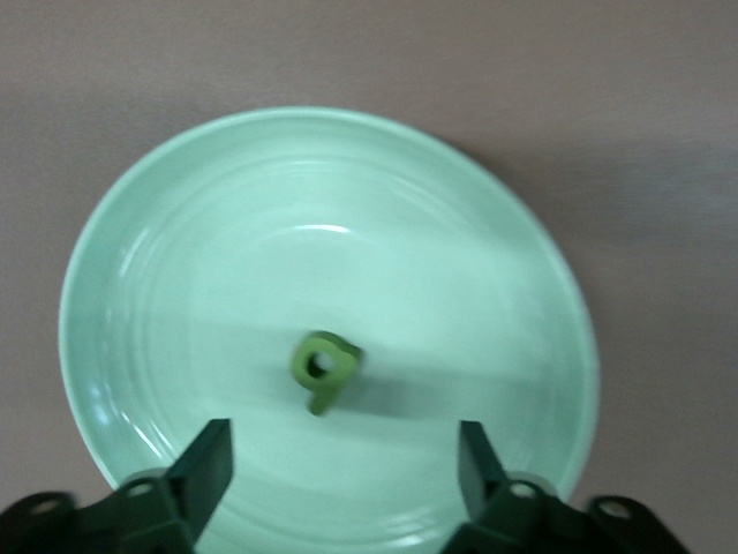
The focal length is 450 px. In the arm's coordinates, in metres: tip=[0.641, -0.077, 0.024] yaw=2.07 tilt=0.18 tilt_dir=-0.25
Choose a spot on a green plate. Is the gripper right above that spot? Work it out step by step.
Green plate: at (270, 227)
Spot straight below the gripper: (355, 415)
Gap right in the picture ≈ -0.031 m
Gap up in the picture ≈ 0.079 m
Picture right, in the arm's axes = (cos(yaw), sin(yaw)) = (cos(2.07), sin(2.07)) = (-0.479, 0.878)
Picture up, in the arm's axes = (-sin(yaw), cos(yaw)) = (-0.878, -0.479)
Move = gap right · picture right + gap up · picture up = -0.031 · (-0.479, 0.878) + 0.079 · (-0.878, -0.479) = (-0.055, -0.065) m
New position = tip + move = (0.641, -0.077) + (-0.055, -0.065) = (0.586, -0.142) m
Distance to move = √((-0.055)² + (-0.065)²) = 0.085 m
Lined up (within 0.02 m)? 0.085 ≥ 0.02, so no
